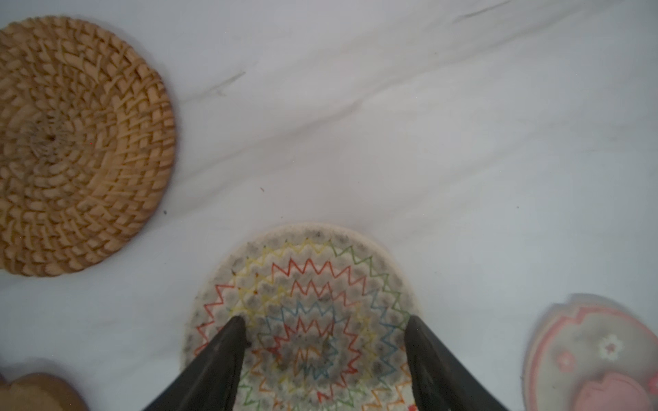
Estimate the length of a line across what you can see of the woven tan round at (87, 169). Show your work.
Real span ≈ 10.2 cm
Edges: (87, 22), (87, 266)
Span in pixels = 266 - 22 = 244 px
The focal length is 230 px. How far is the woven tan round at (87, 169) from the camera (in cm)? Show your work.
Depth = focal length × real span / span in pixels = 230 × 10.2 / 244 = 9.6 cm
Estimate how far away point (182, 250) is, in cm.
10.4
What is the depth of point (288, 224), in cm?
10.5
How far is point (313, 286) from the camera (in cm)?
10.1
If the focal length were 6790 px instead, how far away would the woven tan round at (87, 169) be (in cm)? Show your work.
Depth = focal length × real span / span in pixels = 6790 × 10.2 / 244 = 283.8 cm
